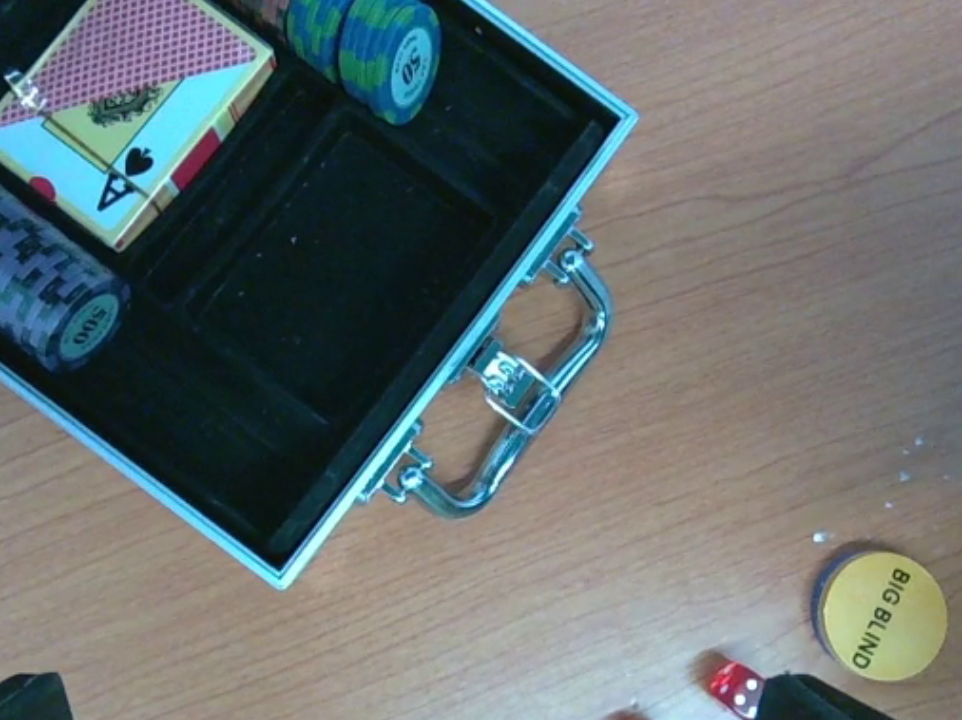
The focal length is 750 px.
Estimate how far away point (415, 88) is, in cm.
27.0
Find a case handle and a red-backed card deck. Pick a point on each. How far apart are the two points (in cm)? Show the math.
Case handle: pixel (521, 392), depth: about 26.8 cm
Red-backed card deck: pixel (151, 76), depth: about 25.9 cm
Difference in the image plane: about 17.2 cm
Depth difference = 26.8 - 25.9 = 0.9 cm
Distance = sqrt(difference in the image plane^2 + depth difference^2) = sqrt(17.2^2 + 0.9^2) = 17.2 cm
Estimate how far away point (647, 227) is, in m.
0.289
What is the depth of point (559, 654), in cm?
27.5
